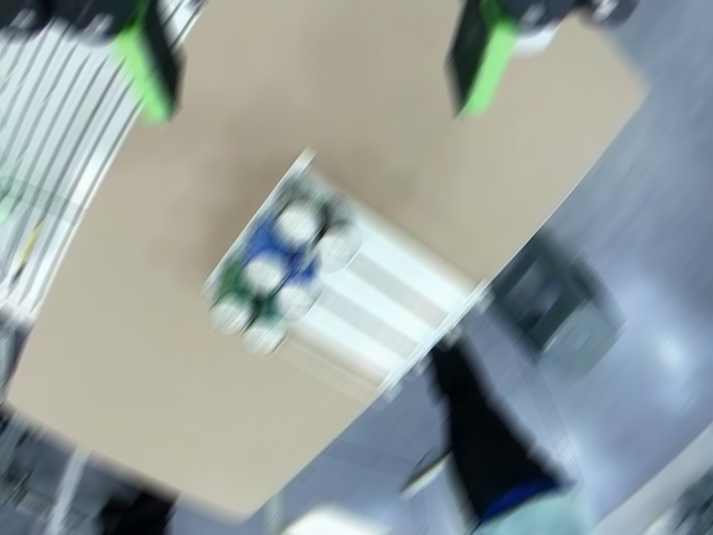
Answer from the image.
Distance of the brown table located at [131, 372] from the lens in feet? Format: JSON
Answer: {"estimate_ft": 2.7}
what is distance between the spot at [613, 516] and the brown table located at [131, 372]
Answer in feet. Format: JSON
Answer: {"estimate_ft": 11.1}
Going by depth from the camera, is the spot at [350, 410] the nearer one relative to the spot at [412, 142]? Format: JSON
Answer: {"estimate": false}
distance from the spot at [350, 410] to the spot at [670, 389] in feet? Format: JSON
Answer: {"estimate_ft": 7.4}
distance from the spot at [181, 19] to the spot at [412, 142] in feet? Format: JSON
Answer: {"estimate_ft": 1.3}
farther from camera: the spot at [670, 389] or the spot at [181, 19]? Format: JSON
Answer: {"estimate": "spot at [670, 389]"}
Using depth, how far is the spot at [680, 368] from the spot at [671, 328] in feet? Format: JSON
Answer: {"estimate_ft": 1.1}
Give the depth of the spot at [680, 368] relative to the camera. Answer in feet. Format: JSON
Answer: {"estimate_ft": 7.5}
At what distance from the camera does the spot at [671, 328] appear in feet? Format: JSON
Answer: {"estimate_ft": 7.1}
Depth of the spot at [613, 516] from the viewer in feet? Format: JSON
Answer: {"estimate_ft": 9.6}
